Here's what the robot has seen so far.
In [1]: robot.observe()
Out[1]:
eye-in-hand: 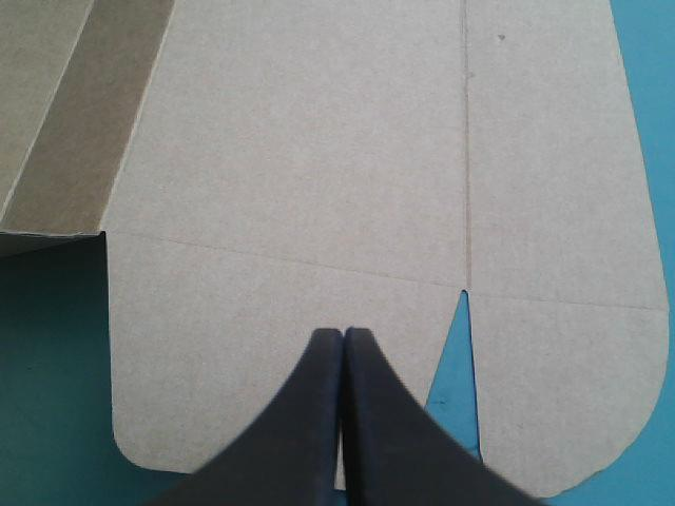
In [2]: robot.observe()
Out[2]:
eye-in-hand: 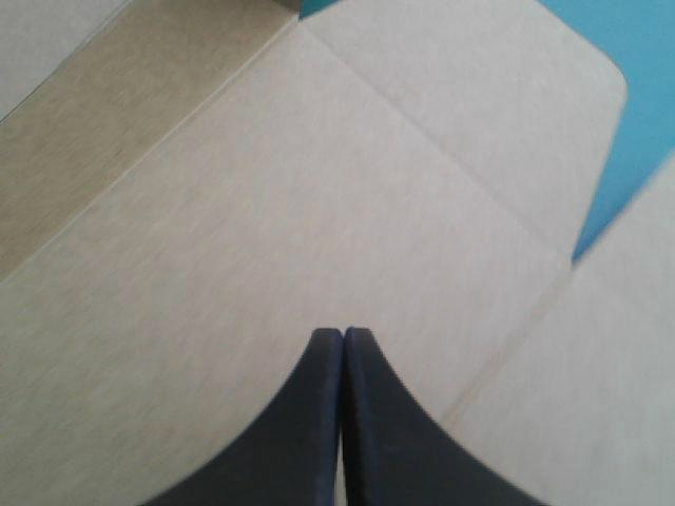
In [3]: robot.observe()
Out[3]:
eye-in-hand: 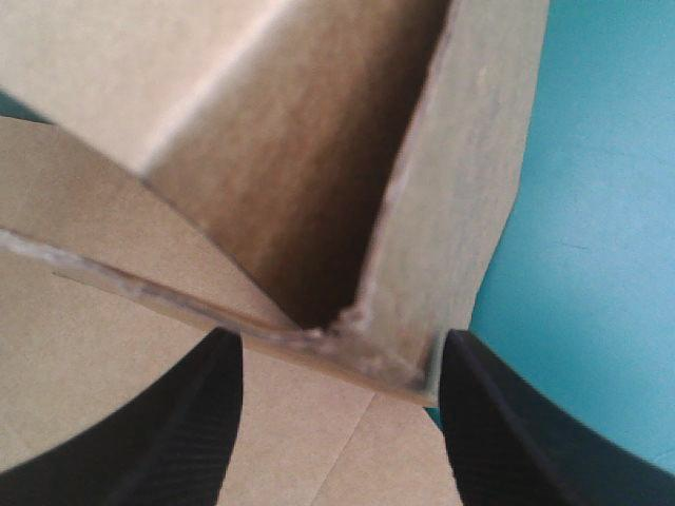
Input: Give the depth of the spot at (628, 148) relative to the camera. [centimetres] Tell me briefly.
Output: It's 22.1 centimeters away.
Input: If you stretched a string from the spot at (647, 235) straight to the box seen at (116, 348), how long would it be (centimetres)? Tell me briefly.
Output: My estimate is 28.2 centimeters.
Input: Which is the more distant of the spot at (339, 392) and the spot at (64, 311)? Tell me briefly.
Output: The more distant is the spot at (64, 311).
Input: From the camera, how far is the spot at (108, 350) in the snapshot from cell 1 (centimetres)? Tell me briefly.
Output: Maybe 26.2 centimeters.
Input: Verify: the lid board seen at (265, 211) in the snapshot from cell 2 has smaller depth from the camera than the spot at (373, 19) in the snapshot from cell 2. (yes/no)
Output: Yes.
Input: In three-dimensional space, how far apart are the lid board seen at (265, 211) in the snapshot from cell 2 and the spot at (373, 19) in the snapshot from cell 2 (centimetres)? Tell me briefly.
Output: 15.3 centimeters or so.
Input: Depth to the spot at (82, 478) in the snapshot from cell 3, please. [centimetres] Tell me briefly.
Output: Roughly 6.4 centimeters from the viewpoint.
